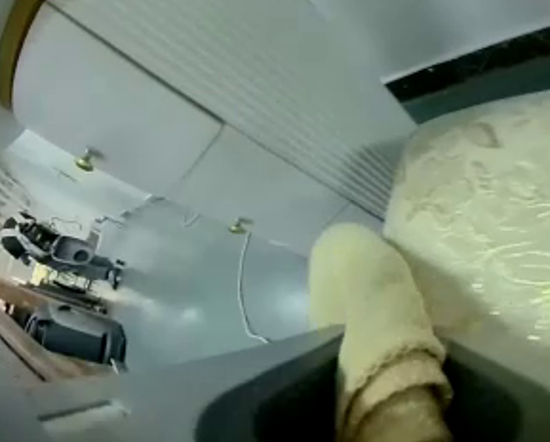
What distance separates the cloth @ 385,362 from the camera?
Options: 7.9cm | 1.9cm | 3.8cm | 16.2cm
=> 7.9cm
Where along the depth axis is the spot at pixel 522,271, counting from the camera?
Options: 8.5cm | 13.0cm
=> 8.5cm
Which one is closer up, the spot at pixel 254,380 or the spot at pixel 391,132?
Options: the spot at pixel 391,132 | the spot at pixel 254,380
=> the spot at pixel 254,380
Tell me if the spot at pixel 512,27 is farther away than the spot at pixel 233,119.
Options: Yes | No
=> Yes
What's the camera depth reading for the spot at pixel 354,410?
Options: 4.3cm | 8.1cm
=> 8.1cm
